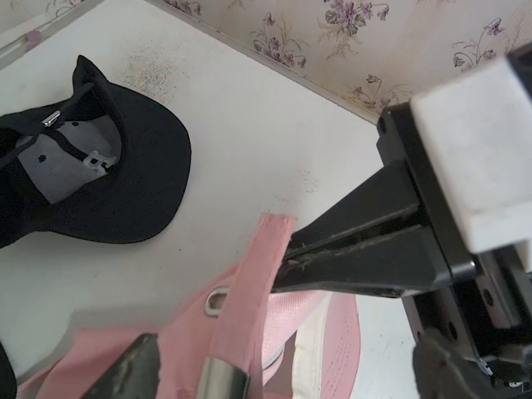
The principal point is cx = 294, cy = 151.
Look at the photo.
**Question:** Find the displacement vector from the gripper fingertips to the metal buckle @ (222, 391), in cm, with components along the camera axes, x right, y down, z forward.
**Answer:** (-2.3, 2.4, 1.9)

